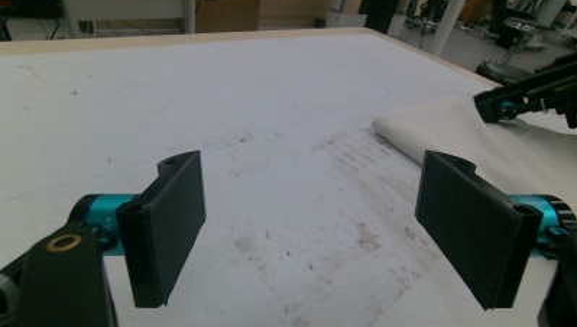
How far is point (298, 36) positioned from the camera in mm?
504

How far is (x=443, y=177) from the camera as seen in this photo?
0.303ft

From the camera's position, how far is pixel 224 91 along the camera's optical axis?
0.31 m

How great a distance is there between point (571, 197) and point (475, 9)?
4.52 meters

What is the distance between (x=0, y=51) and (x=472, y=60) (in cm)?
324.0

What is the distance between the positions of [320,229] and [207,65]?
9.66 inches

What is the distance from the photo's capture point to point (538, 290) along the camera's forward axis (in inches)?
7.23

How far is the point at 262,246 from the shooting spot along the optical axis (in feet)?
0.57

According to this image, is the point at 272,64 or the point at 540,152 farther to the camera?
the point at 272,64

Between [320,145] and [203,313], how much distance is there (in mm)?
164

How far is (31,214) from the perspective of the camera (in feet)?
0.53

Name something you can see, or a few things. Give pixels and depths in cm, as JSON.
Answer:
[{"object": "cloth", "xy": [469, 132], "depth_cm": 30.5}]

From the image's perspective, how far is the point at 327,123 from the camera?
29.7cm

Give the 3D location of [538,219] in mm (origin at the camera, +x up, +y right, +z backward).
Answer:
(-11, 51, -65)

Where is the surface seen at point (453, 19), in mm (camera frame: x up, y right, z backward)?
(877, 1004, -1928)

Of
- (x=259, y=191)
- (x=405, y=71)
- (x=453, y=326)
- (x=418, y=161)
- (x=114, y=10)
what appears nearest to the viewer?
(x=453, y=326)

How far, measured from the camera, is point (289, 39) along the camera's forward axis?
1.583 ft

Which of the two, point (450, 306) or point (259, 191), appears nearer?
point (450, 306)
